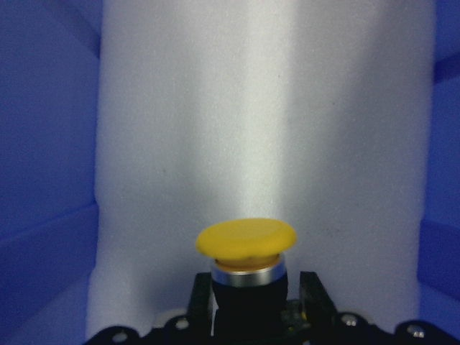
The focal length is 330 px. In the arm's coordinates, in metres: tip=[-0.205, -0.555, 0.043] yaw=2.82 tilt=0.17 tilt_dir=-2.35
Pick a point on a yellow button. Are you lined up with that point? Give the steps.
Yellow button: pixel (253, 242)
Where the gripper would land: (256, 292)
Error right in the picture ≈ -0.004 m
Error up in the picture ≈ 0.027 m
Picture right, in the arm's axes = (cos(yaw), sin(yaw)) = (cos(2.82), sin(2.82)) = (-0.949, 0.316)
Picture up, in the arm's axes = (-sin(yaw), cos(yaw)) = (-0.316, -0.949)
Move = error right × picture right + error up × picture up = -0.004 × (-0.949, 0.316) + 0.027 × (-0.316, -0.949) = (-0.005, -0.027) m
Goal = tip + move = (-0.205, -0.555) + (-0.005, -0.027) = (-0.210, -0.582) m
Length of the move = √((-0.005)² + (-0.027)²) = 0.027 m
Lined up (within 0.02 m)? 0.027 ≥ 0.02, so no
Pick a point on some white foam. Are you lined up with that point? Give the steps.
White foam: pixel (283, 111)
Where the gripper would land: (256, 292)
Error right in the picture ≈ 0.018 m
Error up in the picture ≈ 0.090 m
Picture right, in the arm's axes = (cos(yaw), sin(yaw)) = (cos(2.82), sin(2.82)) = (-0.949, 0.316)
Picture up, in the arm's axes = (-sin(yaw), cos(yaw)) = (-0.316, -0.949)
Move = error right × picture right + error up × picture up = 0.018 × (-0.949, 0.316) + 0.090 × (-0.316, -0.949) = (-0.046, -0.080) m
Goal = tip + move = (-0.205, -0.555) + (-0.046, -0.080) = (-0.251, -0.635) m
Length of the move = √((-0.046)² + (-0.080)²) = 0.092 m
Lined up (within 0.02 m)? 0.092 ≥ 0.02, so no
